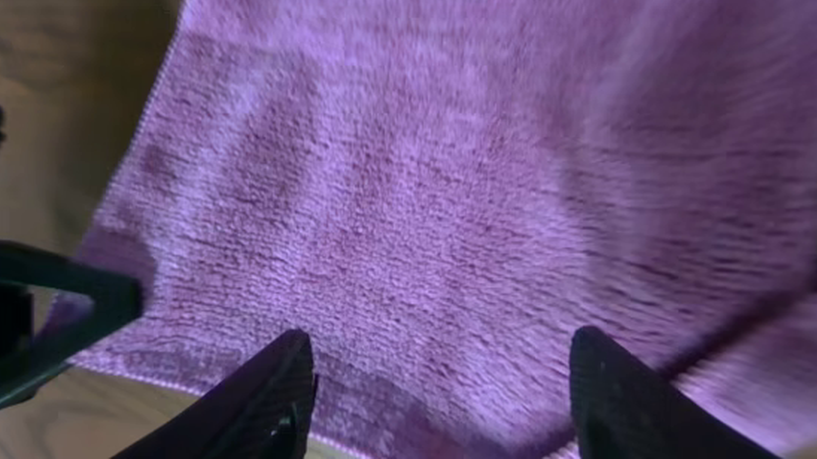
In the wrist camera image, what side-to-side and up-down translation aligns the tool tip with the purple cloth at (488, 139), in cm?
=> 1.7 centimeters right, 1.8 centimeters up.
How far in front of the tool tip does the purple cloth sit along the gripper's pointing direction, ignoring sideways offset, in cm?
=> 8.4 centimeters.
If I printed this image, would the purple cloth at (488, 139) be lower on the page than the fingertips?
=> No.
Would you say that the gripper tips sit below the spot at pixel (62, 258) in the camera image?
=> Yes.
